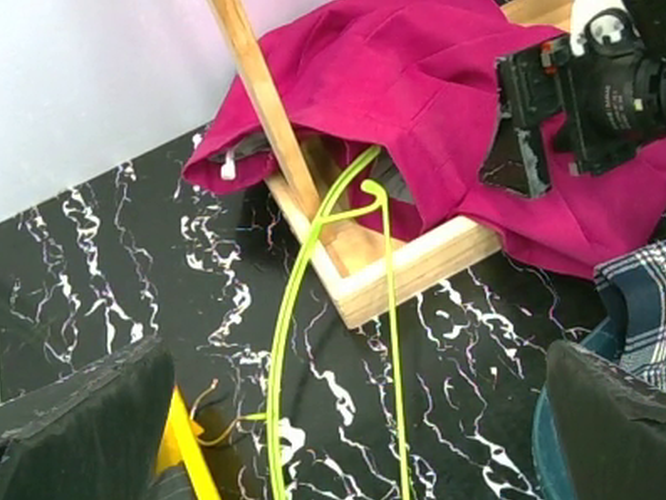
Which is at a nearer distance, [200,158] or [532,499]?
[532,499]

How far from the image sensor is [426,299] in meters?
0.57

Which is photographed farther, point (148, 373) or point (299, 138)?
point (299, 138)

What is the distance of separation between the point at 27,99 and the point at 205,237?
230 mm

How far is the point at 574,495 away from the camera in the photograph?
0.423 ft

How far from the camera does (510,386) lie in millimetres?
501

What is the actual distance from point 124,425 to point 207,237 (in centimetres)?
56.7

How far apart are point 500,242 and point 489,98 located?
0.13m

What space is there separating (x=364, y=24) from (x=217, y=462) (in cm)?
41.9

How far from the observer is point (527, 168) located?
0.45 meters

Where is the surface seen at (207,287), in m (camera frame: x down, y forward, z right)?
(0.037, 0.640, -0.121)

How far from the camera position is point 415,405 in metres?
0.51

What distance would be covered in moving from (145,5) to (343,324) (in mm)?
374

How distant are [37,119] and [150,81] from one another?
0.12m

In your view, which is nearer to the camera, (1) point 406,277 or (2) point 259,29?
(1) point 406,277

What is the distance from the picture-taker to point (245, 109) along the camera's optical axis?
66.9 cm

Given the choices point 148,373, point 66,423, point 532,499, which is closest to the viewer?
point 66,423

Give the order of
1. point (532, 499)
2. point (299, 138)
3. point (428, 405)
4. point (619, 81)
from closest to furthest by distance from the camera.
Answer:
point (619, 81) → point (532, 499) → point (428, 405) → point (299, 138)

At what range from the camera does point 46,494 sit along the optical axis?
9.2 cm

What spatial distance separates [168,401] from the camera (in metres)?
0.15

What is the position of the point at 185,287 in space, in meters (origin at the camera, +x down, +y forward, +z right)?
(0.037, 0.647, -0.143)

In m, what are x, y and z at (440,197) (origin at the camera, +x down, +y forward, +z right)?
(-0.044, 0.546, 0.090)

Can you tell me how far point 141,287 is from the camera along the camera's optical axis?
0.66m
